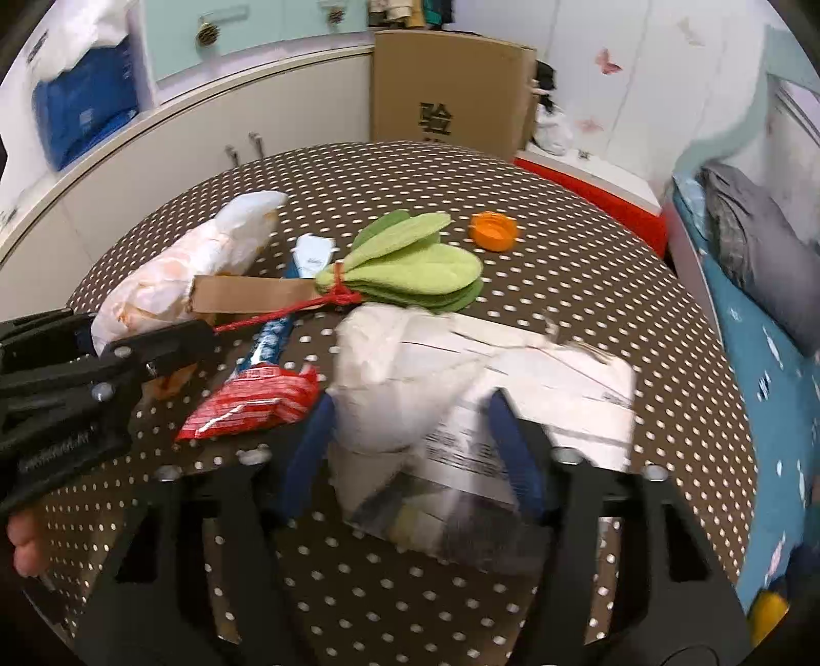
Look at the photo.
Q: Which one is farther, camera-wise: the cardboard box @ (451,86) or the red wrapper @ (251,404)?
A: That would be the cardboard box.
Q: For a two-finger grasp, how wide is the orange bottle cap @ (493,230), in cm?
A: Close to 3.2cm.
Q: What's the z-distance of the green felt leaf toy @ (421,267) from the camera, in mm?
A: Somewhere near 152mm.
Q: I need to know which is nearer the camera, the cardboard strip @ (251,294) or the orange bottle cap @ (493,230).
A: The cardboard strip, by the look of it.
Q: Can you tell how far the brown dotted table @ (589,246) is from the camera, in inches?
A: Estimated at 8.3in.
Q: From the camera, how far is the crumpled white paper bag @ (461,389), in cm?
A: Looks like 11.3cm.
